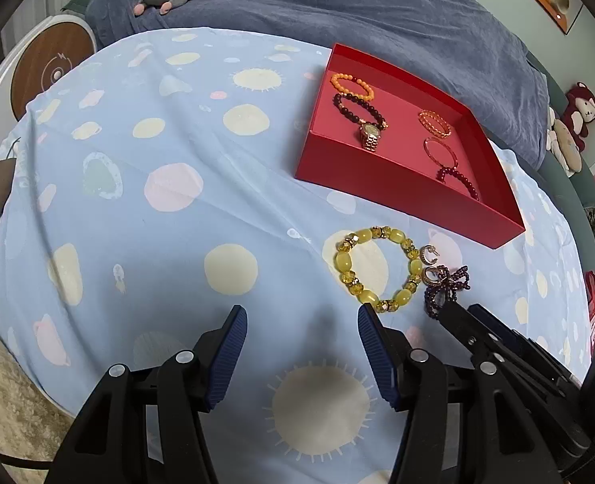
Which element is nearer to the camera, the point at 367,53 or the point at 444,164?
the point at 444,164

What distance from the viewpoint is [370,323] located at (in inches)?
3.99

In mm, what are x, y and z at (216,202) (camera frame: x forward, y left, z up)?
(167, 57, 28)

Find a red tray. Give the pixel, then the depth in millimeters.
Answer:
(380, 187), 182 millimeters

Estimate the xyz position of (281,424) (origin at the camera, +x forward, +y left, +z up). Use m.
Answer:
(0.114, 0.009, -0.104)

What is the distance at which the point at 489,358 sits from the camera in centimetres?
8.9

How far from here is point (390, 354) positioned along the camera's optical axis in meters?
0.077

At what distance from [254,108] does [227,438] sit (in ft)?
0.900

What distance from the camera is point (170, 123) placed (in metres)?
0.192

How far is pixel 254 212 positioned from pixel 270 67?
0.239 metres

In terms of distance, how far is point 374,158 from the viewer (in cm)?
15.6

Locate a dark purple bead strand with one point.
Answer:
(448, 284)

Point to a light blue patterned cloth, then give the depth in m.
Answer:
(140,183), 0.160 m

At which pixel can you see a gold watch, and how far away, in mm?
[370,135], 220 mm

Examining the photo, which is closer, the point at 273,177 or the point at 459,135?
the point at 273,177

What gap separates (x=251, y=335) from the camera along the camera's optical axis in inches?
5.26

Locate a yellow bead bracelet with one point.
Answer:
[342,259]

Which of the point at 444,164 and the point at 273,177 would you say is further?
the point at 444,164

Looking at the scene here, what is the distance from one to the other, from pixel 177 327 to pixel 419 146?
12.12 inches

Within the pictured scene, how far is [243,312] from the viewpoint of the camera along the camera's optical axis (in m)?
0.116

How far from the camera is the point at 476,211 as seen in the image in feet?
0.573
